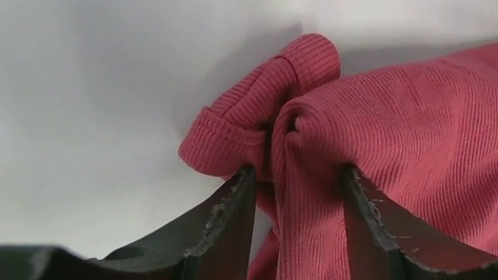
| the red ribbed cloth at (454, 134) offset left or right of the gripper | 6.2 centimeters to the right |
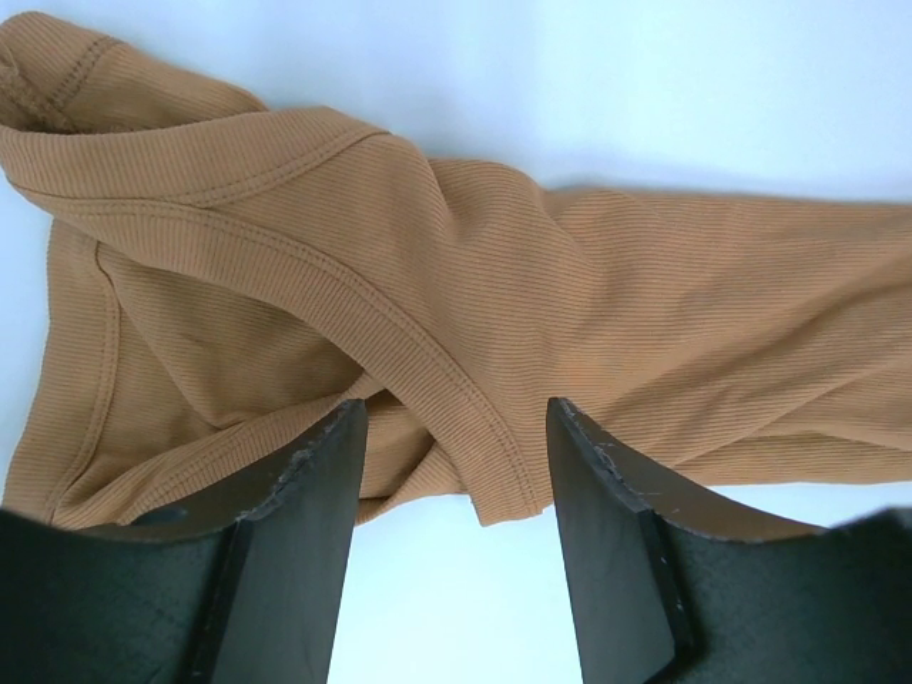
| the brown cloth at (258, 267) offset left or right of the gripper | 6.2 centimeters to the left |
